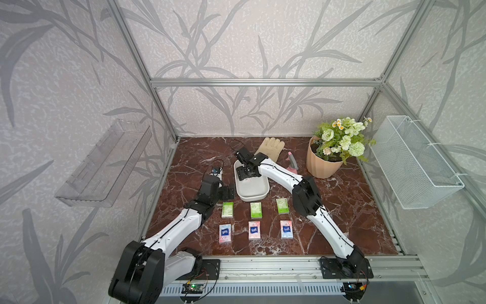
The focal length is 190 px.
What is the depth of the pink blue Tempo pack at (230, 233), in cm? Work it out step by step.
Edges: (230, 242), (231, 224)
True size ≈ 7.5 cm
Apparent size = √((231 - 230)² + (242 - 224)²) = 18 px
Distance from the camera = focal length · true size / apparent size = 190 · 7.5 / 18 = 79.2 cm
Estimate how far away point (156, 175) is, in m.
1.07
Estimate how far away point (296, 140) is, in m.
1.22
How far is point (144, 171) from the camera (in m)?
0.96
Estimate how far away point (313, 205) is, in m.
0.65
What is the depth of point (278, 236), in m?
0.84
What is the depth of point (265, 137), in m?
1.21
